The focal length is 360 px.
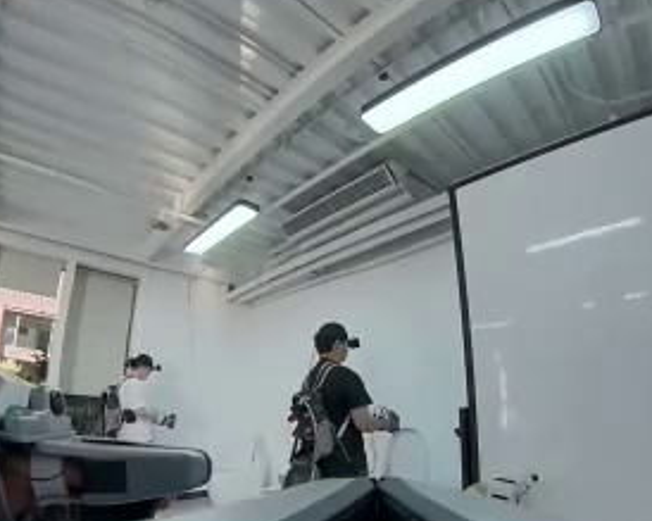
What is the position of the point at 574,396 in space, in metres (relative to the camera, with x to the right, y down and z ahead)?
(0.474, 0.254, 0.557)

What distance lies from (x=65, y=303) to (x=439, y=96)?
4.06 meters

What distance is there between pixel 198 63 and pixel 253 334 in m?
3.37

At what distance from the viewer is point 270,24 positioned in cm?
167.5

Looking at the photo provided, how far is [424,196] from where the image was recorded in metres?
2.69

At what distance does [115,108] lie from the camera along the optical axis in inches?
84.51

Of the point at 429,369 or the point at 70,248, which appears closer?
the point at 429,369

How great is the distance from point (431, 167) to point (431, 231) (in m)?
0.55

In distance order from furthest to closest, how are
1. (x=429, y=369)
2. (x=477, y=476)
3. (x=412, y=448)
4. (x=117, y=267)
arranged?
(x=117, y=267) > (x=429, y=369) > (x=412, y=448) > (x=477, y=476)

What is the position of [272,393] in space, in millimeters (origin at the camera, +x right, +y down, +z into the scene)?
(-639, 1512, 3951)

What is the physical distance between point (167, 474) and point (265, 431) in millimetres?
4195

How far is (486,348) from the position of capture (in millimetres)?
724

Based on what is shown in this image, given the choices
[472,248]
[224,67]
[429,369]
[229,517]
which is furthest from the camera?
[429,369]

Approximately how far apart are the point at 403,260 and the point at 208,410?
2977 millimetres

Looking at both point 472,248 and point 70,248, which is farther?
point 70,248

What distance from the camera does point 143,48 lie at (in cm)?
176.1

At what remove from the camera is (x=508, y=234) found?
2.486ft

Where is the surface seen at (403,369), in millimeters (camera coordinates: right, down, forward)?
(618, 885, 2766)

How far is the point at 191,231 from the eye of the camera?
11.651 feet

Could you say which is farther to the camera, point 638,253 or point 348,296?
point 348,296

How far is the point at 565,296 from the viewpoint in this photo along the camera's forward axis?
24.56 inches

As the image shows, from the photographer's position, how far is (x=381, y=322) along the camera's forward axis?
307.0 cm

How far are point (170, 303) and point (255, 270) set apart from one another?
114.1cm
